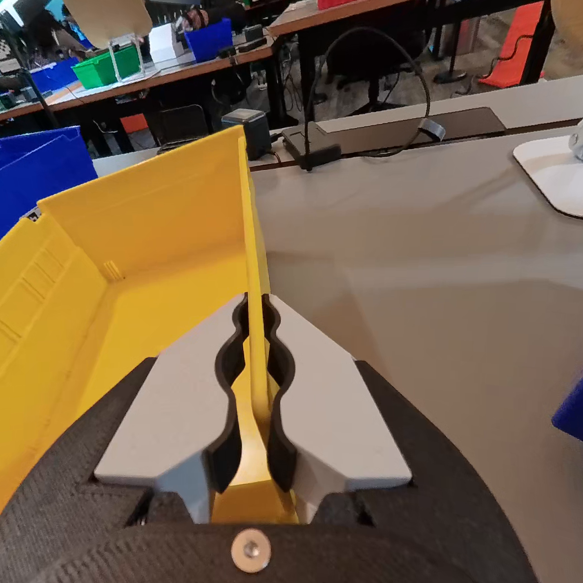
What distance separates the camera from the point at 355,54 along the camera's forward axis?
1.990m

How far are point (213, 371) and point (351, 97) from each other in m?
3.664

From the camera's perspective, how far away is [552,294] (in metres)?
0.263

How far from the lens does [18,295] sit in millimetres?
242

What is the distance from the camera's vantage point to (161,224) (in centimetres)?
33.3

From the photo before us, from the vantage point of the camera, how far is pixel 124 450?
62 millimetres

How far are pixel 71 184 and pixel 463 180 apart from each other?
530mm

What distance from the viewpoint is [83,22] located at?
5.056 ft

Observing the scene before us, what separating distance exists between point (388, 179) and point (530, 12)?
305.1 centimetres

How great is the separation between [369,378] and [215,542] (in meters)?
0.056

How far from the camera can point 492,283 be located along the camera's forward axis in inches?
11.04

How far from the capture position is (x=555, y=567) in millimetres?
144

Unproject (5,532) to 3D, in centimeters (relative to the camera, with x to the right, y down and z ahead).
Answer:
(-4.8, 4.1, 4.7)

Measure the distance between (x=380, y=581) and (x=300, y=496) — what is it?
2.8 cm

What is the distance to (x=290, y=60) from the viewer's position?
3677 millimetres

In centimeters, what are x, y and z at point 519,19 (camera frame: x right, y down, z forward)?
(149.9, -178.0, 260.7)

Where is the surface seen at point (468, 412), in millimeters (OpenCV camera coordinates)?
(105, 74, 203)

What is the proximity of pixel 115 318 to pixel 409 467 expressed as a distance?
1.016ft
